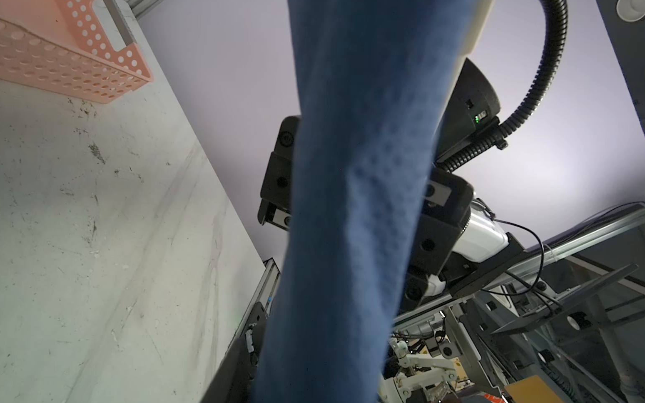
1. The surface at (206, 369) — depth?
365 mm
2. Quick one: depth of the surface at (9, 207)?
216 mm
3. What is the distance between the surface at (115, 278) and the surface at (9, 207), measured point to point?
114 mm
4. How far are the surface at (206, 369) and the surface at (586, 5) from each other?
1009 mm
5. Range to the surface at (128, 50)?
387 mm
